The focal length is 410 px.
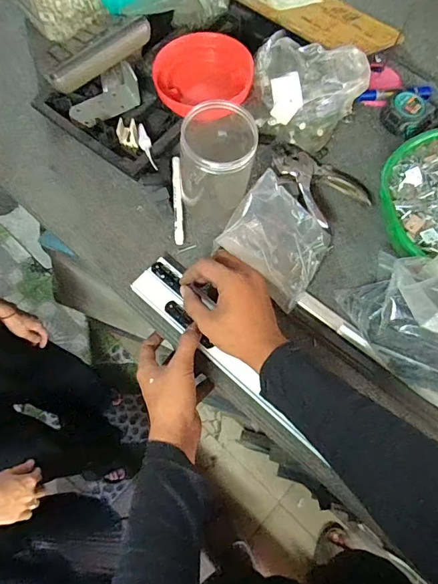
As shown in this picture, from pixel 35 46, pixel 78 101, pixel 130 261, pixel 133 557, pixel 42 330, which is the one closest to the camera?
pixel 133 557

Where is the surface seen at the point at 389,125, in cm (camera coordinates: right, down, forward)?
(27.3, -26.7, 66.1)

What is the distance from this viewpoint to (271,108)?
1.949ft

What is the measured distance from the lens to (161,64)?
1.992 ft

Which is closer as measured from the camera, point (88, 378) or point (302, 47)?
point (302, 47)

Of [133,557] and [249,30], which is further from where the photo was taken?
[249,30]

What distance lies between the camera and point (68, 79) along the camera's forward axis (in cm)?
57.8

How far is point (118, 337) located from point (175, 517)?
4.486 feet

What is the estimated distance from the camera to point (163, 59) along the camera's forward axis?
0.606 metres

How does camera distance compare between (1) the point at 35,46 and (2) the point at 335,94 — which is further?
(1) the point at 35,46

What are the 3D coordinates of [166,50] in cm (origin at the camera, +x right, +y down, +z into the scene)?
(-7.7, -35.3, 60.3)

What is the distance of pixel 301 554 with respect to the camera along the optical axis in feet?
4.622

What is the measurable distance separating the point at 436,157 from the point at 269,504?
1.319 meters

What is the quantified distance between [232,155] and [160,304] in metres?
0.219

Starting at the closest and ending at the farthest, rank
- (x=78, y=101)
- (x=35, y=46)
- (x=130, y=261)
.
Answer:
(x=130, y=261), (x=78, y=101), (x=35, y=46)

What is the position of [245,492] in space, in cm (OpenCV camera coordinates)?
(9.5, 72.2, 149.0)

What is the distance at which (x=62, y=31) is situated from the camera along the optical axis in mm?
722

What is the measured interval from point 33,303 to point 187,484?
1.597 meters

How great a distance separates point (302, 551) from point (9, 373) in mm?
1147

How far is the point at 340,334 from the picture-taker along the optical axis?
0.540 meters

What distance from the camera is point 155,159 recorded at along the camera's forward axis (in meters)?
0.610

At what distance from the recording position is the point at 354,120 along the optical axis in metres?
0.680

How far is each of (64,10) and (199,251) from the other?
1.589ft
